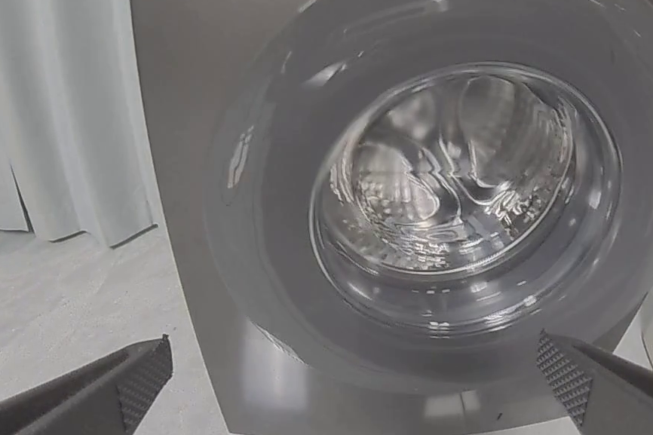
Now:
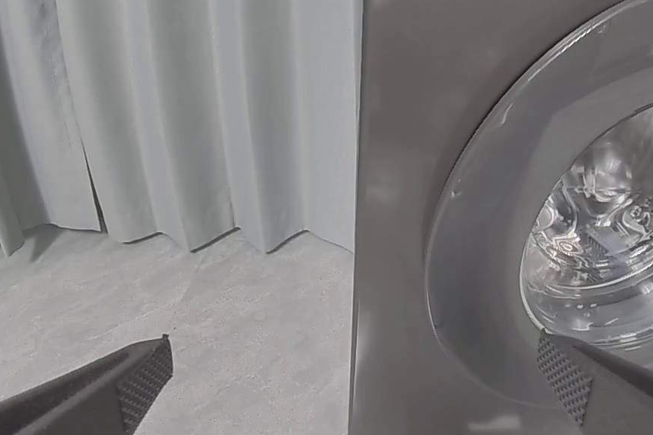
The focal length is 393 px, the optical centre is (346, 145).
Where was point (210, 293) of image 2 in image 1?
[123, 287]
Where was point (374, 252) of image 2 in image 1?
[179, 230]
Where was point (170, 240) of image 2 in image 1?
[91, 237]
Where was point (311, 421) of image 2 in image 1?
[200, 405]
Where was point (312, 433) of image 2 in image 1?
[200, 415]
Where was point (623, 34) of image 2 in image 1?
[345, 10]
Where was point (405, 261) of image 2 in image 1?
[207, 238]
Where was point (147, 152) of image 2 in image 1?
[64, 153]
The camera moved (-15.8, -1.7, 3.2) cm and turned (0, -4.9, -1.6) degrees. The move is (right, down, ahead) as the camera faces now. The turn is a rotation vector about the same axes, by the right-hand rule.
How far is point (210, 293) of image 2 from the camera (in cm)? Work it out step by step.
Match in image 1: (123, 287)
Lens distortion: too large to triangulate
Depth ≈ 84.5 cm
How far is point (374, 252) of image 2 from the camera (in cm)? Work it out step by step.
Match in image 1: (179, 230)
Lens distortion: too large to triangulate
Depth ≈ 34.2 cm
